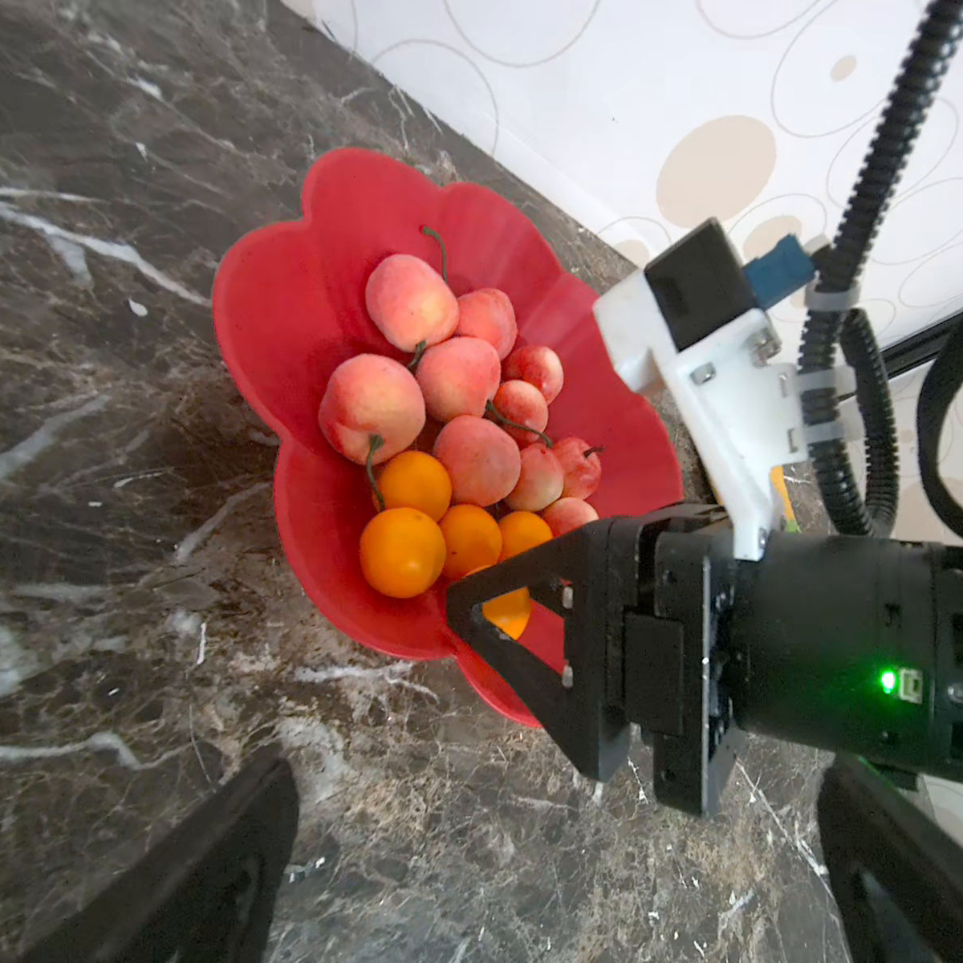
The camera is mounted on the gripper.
To grab the orange fruit @ x=399, y=539, do I steer left or right? Tell me briefly.
With the gripper as reference, the orange fruit @ x=399, y=539 sits to the left.
To grab the fruit stem @ x=378, y=439, do I steer left or right? Tell me briefly.
With the gripper as reference, the fruit stem @ x=378, y=439 sits to the left.
To grab the red scalloped bowl @ x=292, y=323, do I steer left or right? Tell me briefly.
With the gripper as reference, the red scalloped bowl @ x=292, y=323 sits to the left.
